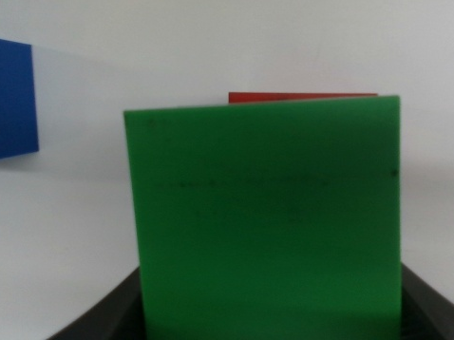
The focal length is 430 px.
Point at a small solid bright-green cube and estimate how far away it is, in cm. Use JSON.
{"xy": [265, 179], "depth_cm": 8.5}
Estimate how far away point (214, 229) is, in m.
0.087
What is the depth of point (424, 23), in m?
0.181
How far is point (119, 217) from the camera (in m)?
0.201
